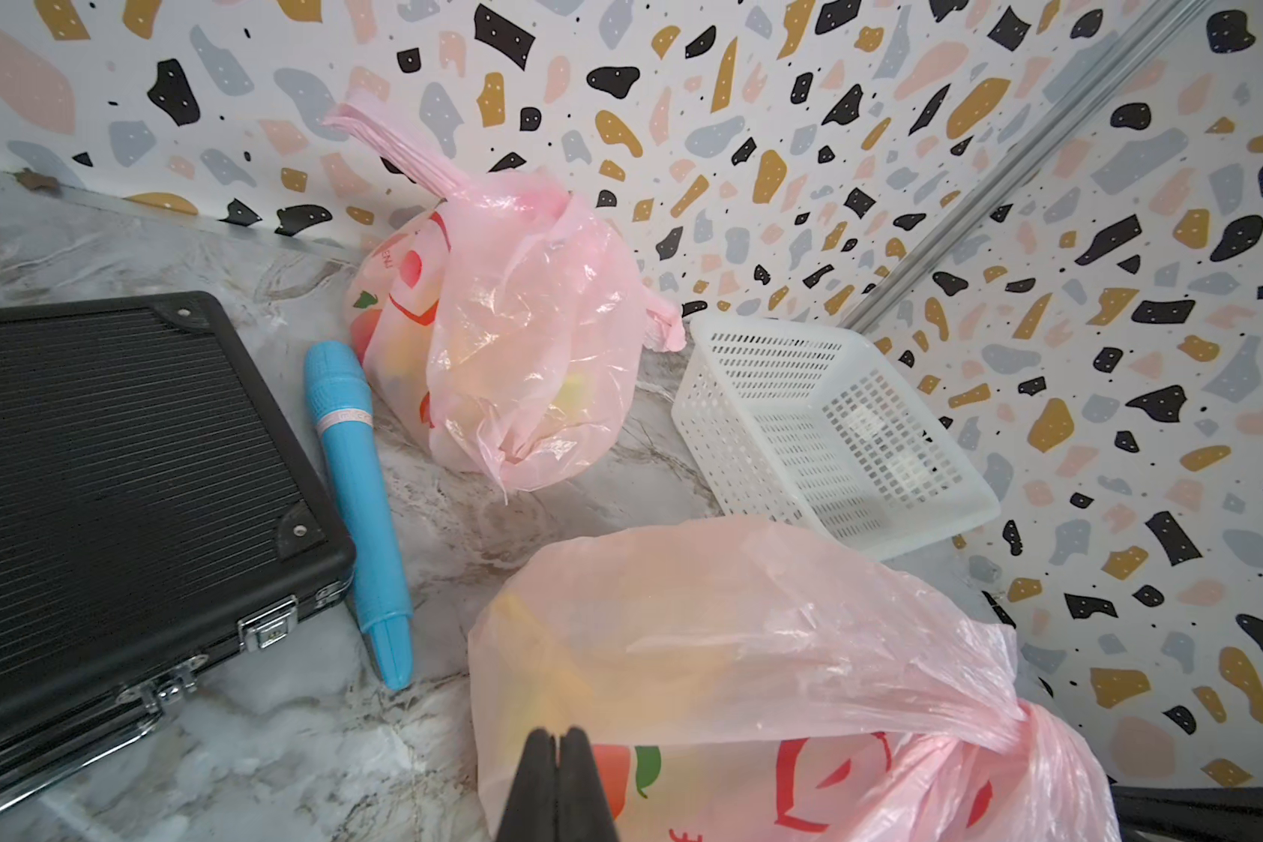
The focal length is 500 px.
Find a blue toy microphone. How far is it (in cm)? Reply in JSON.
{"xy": [337, 391], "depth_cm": 35.0}
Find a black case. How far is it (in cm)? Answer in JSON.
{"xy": [97, 532], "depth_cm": 23.0}
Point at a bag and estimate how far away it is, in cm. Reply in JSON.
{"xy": [502, 310], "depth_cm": 30.7}
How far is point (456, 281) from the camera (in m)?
0.307
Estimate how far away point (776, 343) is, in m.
0.583
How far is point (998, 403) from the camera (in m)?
0.684
